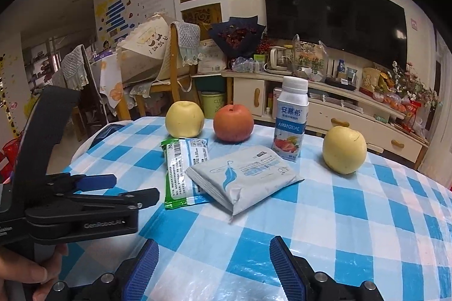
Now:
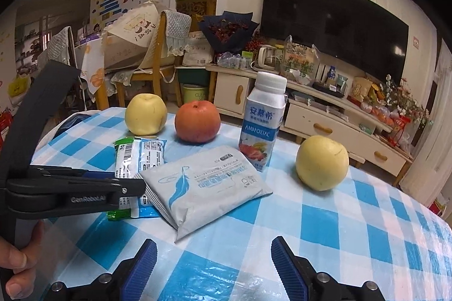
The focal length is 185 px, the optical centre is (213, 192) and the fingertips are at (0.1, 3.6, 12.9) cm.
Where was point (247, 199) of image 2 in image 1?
[287, 183]
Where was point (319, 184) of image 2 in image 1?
[344, 167]
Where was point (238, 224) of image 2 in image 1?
[284, 203]
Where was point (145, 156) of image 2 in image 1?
[194, 152]
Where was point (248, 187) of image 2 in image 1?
[284, 174]
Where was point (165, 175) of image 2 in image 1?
[214, 167]
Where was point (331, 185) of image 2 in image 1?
[354, 168]
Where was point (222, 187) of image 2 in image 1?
[264, 175]
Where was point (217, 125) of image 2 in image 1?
[251, 125]
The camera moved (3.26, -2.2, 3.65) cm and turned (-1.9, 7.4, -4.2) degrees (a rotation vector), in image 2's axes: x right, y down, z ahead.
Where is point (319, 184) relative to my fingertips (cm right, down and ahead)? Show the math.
Match in image 1: (344, 167)
Lens distortion: too large to triangulate
Depth: about 22.0 cm
Right of the camera: about 14.3 cm
Down from the camera: about -1.1 cm
From the fingertips = (right, down, depth) - fingertips = (14.3, -1.1, 22.0) - (0.1, 3.6, 12.9) = (14.2, -4.7, 9.1) cm
Would the fingertips close on that exact spot? no
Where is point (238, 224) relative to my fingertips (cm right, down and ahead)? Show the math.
Match in image 1: (284, 203)
Lens distortion: small
With the camera's turn undone = (284, 203) rotated by (1.9, -7.4, 4.2) degrees = (257, 201)
Disparity in y = 201 - 224 = -23 px
Pixels from centre = 201 - 192 = 9 px
Depth = (focal length * move down - pixels from centre * move ahead) / disparity = (185 * (-2.2) - 9 * 3.65) / (-23) = (-407 - 32.85) / (-23) = -439.85 / (-23) = 19.1 cm
Right of the camera = (x - centre x) * depth / focal length = (238 - 213) * 19.1 / 185 = 2.6 cm
Down from the camera = (y - centre y) * depth / focal length = (224 - 192) * 19.1 / 185 = 3.3 cm
From the fingertips = (right, down, depth) - fingertips = (2.6, 3.3, 19.1) - (0.1, 3.6, 12.9) = (2.5, -0.3, 6.2) cm
Would the fingertips close on that exact spot? no
